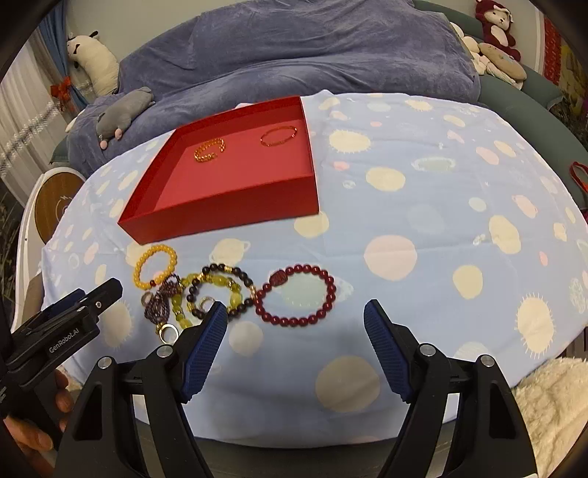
As far as I can tell, the surface at column 452, row 175 is 0.231 m from the camera.
In this image, the depth of the surface at column 212, row 387 is roughly 0.151 m.
Of the surface at column 172, row 295 and the surface at column 294, row 138, the shallower in depth is the surface at column 172, row 295.
Relative to the camera, the surface at column 198, row 228 sits at a depth of 0.235 m.
Measured from the camera, the farther of the surface at column 366, row 399 and the surface at column 384, row 232 is the surface at column 384, row 232.
As the crow flies, the surface at column 294, row 138 to the surface at column 384, row 232 is 0.214 m.
